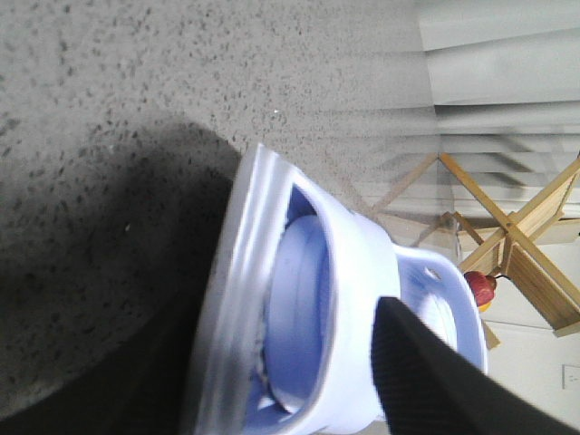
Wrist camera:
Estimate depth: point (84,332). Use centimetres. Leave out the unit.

12.6

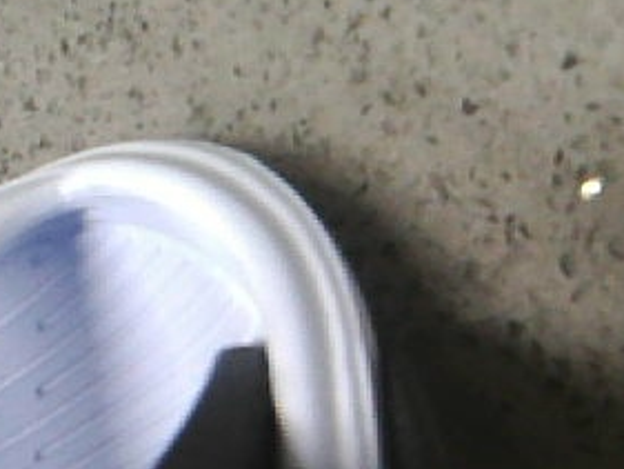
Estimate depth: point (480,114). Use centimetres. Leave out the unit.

13.5

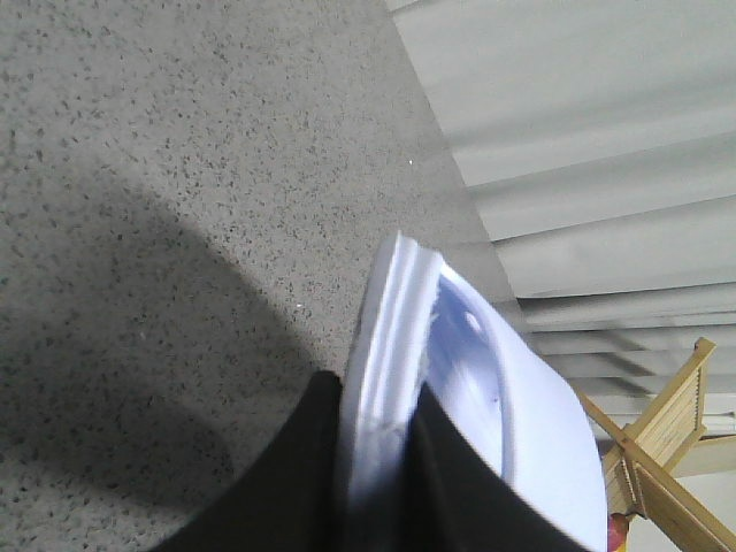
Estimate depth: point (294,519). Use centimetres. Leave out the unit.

6.6

